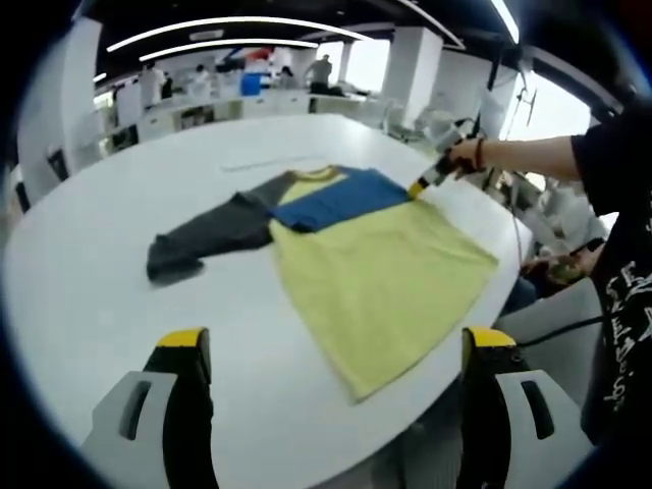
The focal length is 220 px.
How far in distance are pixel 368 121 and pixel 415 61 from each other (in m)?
2.288

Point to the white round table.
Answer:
(92, 275)

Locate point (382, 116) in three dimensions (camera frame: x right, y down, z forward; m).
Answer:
(0.606, -1.517, 2.349)

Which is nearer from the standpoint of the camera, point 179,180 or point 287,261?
point 287,261

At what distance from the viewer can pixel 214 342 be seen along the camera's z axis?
18.3cm

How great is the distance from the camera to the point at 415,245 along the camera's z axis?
0.347 meters

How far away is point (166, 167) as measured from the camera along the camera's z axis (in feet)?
1.483

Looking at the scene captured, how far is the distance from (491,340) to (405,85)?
4609mm

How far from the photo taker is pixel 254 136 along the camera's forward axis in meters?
0.679

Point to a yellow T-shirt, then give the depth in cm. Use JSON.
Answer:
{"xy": [378, 275], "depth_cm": 28.7}

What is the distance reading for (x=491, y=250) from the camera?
37.2cm

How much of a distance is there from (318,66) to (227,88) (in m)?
2.976

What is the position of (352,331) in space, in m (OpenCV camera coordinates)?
(0.021, 0.103, 0.221)

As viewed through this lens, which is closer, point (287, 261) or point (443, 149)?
point (287, 261)

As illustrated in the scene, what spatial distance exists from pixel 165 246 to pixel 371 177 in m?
0.455

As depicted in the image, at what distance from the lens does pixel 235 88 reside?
68.94 inches

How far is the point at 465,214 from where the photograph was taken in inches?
18.25

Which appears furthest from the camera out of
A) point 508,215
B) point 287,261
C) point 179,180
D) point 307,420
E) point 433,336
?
point 508,215

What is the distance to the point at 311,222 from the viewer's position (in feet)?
1.135
